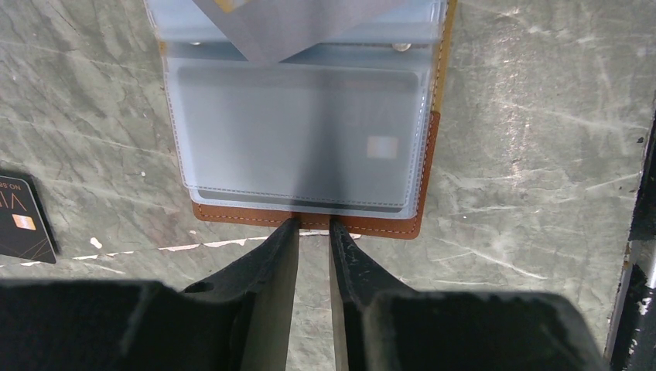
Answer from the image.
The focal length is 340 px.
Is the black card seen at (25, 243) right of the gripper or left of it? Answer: left
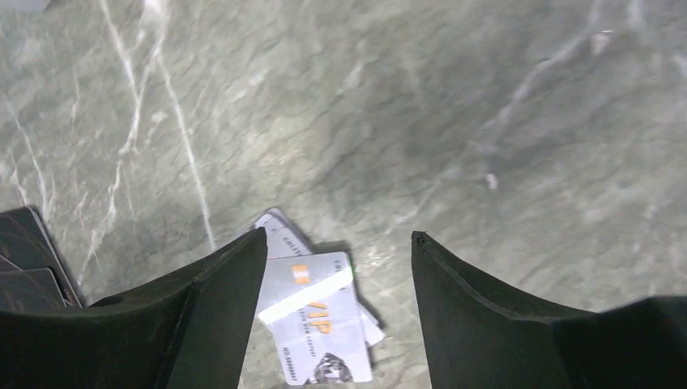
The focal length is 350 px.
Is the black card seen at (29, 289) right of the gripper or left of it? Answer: left
